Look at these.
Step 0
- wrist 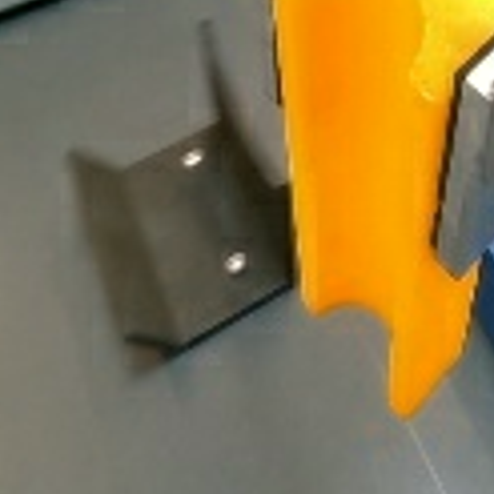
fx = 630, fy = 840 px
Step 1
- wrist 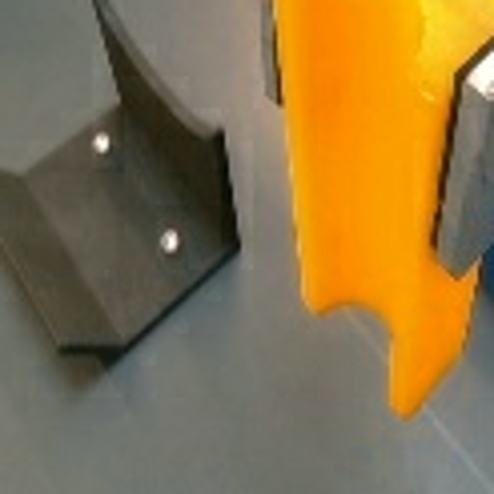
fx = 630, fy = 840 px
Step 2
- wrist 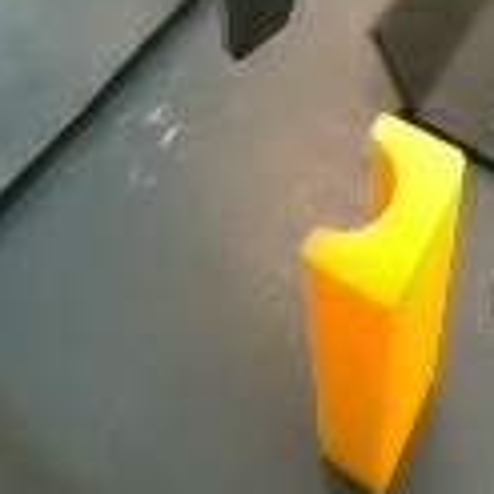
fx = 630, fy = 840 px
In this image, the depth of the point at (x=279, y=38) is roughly 370 mm.
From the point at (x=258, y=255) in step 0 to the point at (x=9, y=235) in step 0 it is 170 mm.
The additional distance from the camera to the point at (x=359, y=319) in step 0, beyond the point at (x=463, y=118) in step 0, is 281 mm.
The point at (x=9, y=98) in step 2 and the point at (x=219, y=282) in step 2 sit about 129 mm from each other.
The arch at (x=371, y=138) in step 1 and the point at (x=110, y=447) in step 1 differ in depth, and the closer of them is the arch at (x=371, y=138) in step 1.
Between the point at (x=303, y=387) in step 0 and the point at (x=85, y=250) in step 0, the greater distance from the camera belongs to the point at (x=85, y=250) in step 0.
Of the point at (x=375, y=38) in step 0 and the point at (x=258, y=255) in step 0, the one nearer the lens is the point at (x=375, y=38) in step 0.
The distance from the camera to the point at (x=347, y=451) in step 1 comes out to 307 mm.
